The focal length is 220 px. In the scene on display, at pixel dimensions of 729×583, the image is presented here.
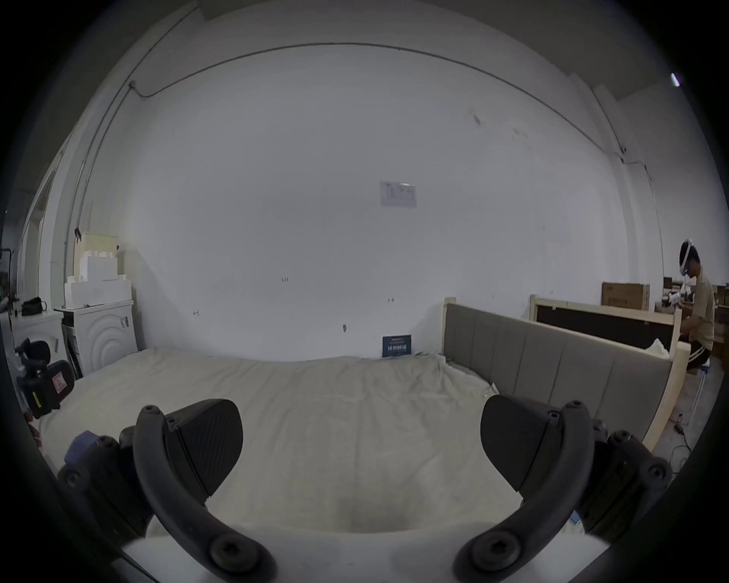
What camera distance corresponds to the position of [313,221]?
1.174 meters

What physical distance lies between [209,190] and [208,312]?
80.7cm

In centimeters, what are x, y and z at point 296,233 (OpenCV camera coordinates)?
(-39.3, -33.8, 116.8)

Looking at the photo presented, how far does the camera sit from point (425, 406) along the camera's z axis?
26.12 inches

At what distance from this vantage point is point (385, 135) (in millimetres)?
1180

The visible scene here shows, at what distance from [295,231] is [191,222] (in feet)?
2.522

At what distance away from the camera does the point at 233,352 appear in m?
1.155

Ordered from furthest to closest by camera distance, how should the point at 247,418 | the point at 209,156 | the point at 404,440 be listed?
the point at 209,156, the point at 247,418, the point at 404,440

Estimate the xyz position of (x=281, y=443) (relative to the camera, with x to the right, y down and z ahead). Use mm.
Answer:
(-233, 426, 479)

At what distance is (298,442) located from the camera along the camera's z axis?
0.492m

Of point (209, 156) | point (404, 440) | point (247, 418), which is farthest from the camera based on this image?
point (209, 156)

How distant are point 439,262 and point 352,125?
3.528 ft

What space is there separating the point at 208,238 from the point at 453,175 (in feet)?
5.429

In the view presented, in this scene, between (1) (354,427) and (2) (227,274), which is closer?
(1) (354,427)

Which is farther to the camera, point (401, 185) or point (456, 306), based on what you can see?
point (401, 185)

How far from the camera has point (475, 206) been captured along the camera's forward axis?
1.274 m

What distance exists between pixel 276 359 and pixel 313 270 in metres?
0.577

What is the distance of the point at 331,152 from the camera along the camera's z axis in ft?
3.784

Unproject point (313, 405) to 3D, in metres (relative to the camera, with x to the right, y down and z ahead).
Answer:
(-0.184, 0.408, 0.697)

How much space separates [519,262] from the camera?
1.336 meters

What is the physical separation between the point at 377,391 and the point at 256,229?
108.6 centimetres

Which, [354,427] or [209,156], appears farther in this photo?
[209,156]

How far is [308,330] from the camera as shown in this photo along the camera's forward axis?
1.203 metres
